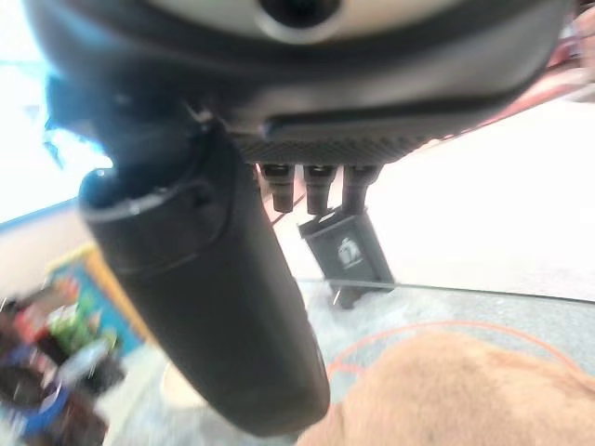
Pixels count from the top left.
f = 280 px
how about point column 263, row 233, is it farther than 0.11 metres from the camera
no

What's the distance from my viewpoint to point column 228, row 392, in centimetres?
about 7.5 centimetres

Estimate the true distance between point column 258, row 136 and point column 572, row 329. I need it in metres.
about 0.264 metres

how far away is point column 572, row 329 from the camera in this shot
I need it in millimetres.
about 200 millimetres

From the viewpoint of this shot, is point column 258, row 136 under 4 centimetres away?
no

